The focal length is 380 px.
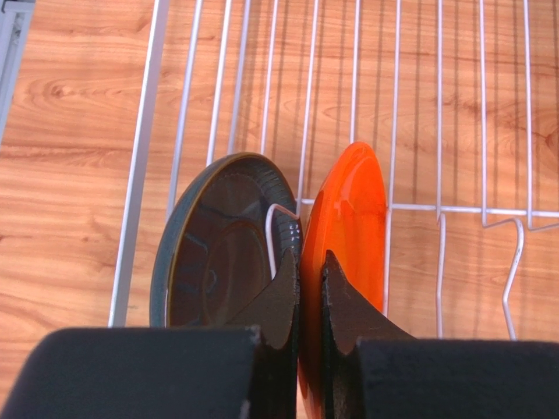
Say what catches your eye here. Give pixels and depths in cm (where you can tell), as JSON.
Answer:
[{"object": "dish rack", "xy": [138, 174], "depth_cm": 29.9}, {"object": "orange plate", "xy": [348, 209], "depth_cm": 17.3}, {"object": "dark teal-grey plate", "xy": [217, 244]}]

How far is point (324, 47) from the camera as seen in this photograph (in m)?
0.298

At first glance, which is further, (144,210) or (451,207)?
(144,210)

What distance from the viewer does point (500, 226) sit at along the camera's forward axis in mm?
257

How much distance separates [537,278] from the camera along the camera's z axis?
24.8 cm

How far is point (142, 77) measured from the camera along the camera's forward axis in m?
0.313

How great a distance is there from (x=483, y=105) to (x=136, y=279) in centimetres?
28.8

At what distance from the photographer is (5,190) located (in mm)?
312

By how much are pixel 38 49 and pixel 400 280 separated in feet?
1.130

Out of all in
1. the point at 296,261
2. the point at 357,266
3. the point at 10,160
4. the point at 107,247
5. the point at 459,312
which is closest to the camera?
the point at 296,261

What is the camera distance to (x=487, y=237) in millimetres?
257

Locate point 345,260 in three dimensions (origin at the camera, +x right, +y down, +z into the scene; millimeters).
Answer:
(31, 24, 174)

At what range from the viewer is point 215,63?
1.007 ft

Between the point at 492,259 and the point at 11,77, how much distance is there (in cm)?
41.7

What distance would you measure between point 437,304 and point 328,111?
163mm

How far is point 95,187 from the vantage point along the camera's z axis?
30.3cm

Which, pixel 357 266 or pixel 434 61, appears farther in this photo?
pixel 434 61

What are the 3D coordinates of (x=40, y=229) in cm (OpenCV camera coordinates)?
(-18.1, 1.5, 30.3)
